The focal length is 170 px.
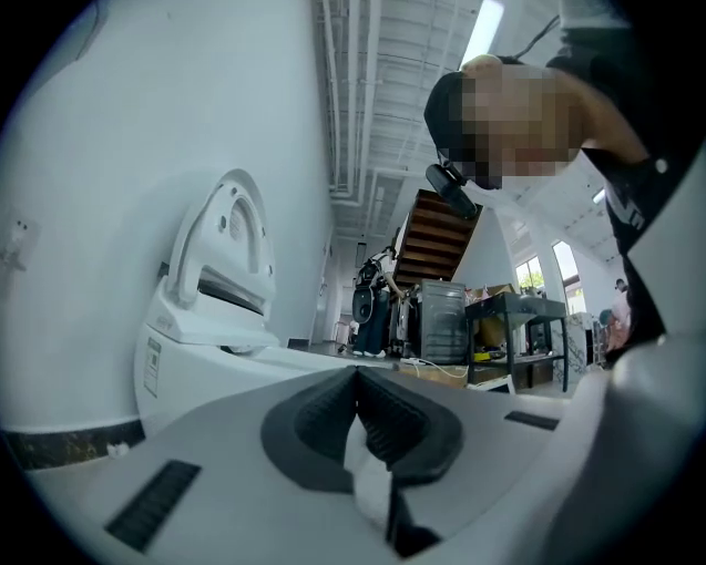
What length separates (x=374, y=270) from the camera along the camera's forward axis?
2.13 m

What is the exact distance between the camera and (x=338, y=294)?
3895mm

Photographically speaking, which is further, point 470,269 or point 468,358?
point 470,269

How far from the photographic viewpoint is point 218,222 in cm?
32.3

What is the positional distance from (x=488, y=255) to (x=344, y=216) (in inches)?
103.28

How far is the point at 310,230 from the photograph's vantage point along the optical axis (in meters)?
1.78

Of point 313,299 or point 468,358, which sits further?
point 313,299

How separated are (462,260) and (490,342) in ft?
6.61

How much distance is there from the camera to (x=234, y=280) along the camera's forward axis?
15.47 inches

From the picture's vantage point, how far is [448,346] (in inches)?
54.67

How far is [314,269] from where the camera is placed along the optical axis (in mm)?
2138

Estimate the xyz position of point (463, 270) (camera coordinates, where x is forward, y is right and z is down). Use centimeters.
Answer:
(287.7, 213.4, -22.9)

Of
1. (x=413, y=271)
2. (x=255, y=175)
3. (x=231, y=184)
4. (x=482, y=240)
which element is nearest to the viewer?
(x=231, y=184)

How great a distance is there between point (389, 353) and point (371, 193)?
2.40 metres

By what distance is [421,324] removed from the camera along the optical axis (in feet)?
4.83

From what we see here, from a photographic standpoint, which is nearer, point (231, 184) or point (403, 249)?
point (231, 184)

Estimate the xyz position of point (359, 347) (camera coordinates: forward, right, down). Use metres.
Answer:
(1.882, 0.078, 0.762)

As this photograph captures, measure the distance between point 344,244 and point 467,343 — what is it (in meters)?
3.19

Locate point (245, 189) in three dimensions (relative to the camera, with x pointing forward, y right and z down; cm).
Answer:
(56.4, -43.7, -37.8)

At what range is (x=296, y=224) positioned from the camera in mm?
1341

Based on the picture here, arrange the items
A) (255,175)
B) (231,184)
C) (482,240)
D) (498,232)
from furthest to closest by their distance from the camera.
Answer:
(482,240) > (498,232) > (255,175) > (231,184)

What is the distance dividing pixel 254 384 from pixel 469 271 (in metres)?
3.42

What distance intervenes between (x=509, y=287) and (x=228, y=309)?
2.29 meters
